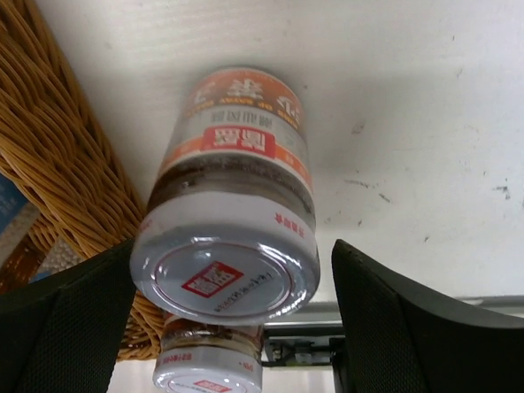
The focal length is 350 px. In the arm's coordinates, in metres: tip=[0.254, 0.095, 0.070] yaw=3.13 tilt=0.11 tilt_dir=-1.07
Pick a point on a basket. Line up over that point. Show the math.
Basket: pixel (33, 123)
Spot straight below the gripper: (236, 246)
Offset right in the picture ≈ -0.077 m
Offset up in the picture ≈ 0.048 m
Picture right, in the arm's axes = (cos(yaw), sin(yaw)) = (cos(3.13), sin(3.13)) = (-1.000, 0.012)
Picture up, in the arm's axes = (-sin(yaw), cos(yaw)) = (-0.012, -1.000)
Move = offset right · picture right + offset up · picture up = -0.077 · (-1.000, 0.012) + 0.048 · (-0.012, -1.000) = (0.076, -0.049) m
New position = tip + move = (0.254, 0.095) + (0.076, -0.049) = (0.330, 0.046) m
Distance to move = √(0.076² + (-0.049)²) = 0.090 m
Lined up to begin with (within 0.02 m)? 0.090 ≥ 0.02, so no
